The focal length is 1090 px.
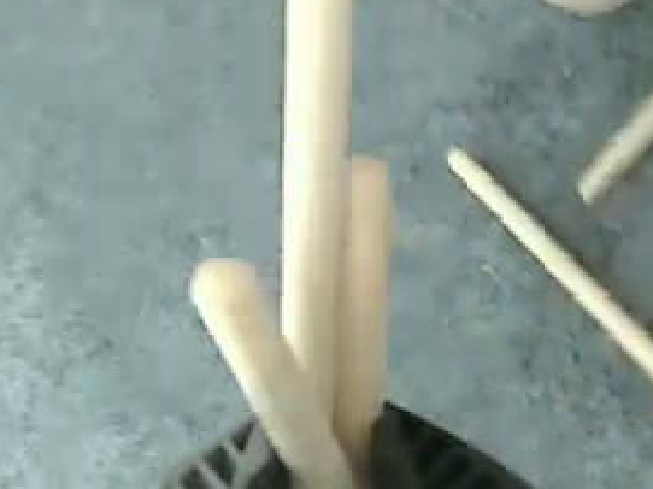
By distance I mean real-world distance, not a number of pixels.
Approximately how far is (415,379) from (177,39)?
0.401 feet

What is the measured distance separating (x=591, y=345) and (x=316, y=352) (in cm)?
15.6

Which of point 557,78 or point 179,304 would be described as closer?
point 557,78

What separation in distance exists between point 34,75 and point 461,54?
13.1cm

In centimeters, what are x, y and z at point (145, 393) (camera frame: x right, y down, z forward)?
(-5.0, 4.2, 30.6)

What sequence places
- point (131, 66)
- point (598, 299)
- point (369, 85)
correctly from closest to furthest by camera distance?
point (598, 299)
point (369, 85)
point (131, 66)

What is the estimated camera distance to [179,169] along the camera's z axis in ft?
1.029

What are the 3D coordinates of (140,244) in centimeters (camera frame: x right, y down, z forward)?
(-5.3, 0.0, 31.4)

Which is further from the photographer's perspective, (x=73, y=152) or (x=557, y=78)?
(x=73, y=152)

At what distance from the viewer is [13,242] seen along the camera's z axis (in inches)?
12.90

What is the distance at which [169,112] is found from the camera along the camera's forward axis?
318mm

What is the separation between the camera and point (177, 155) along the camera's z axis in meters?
0.314

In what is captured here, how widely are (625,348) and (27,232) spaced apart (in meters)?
0.175

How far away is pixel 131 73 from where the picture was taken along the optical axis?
0.324 meters

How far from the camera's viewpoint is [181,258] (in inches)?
12.16

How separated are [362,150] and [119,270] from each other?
7.9 cm

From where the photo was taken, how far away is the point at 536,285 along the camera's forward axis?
10.80 inches

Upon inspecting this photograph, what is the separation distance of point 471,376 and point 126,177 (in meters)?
0.117

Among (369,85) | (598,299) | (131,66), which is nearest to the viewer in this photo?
(598,299)

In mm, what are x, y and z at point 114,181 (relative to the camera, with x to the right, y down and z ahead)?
(-61, -18, 320)

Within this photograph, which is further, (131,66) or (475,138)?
(131,66)

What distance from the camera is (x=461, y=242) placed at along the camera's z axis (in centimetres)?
28.3

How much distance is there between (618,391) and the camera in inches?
10.39
